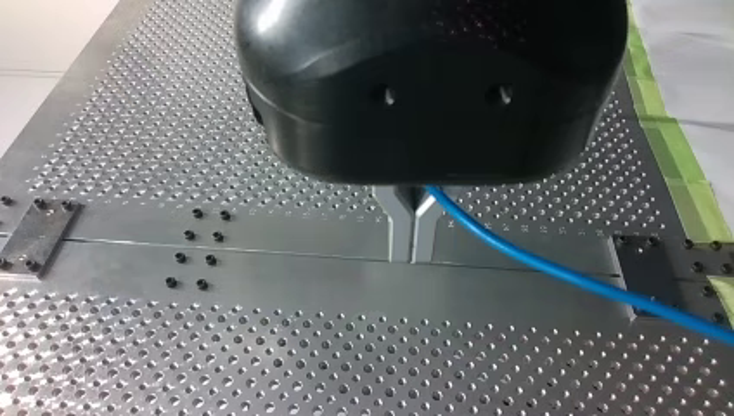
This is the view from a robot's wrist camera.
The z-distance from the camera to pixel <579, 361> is 18.7 in.
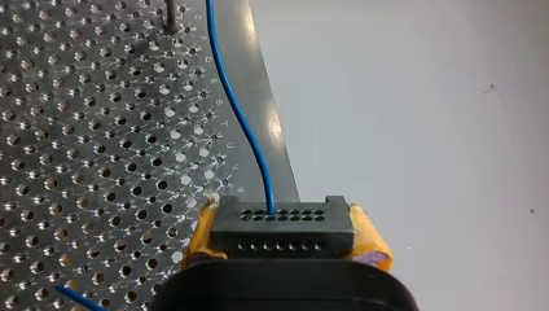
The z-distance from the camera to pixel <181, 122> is 13.3 in.
